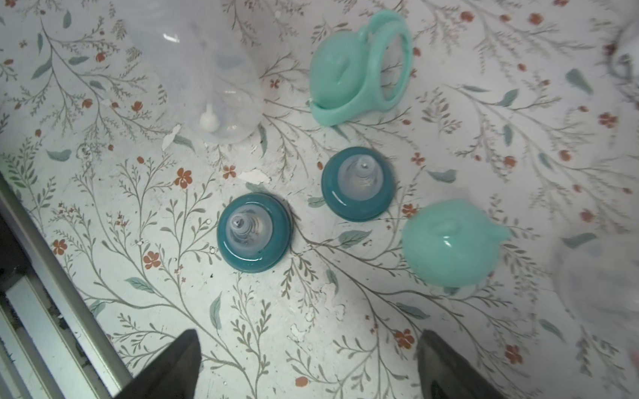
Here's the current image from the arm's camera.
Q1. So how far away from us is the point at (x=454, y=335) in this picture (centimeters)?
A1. Somewhere near 21.6 cm.

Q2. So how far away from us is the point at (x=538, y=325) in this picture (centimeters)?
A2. Somewhere near 21.9 cm.

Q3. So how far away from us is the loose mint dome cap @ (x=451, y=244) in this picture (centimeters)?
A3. Somewhere near 18.8 cm.

